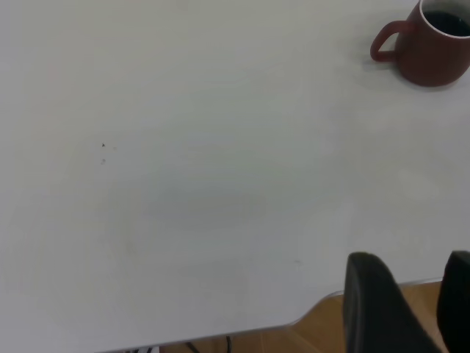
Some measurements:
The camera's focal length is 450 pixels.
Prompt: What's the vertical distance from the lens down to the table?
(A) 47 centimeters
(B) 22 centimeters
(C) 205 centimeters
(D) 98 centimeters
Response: (A) 47 centimeters

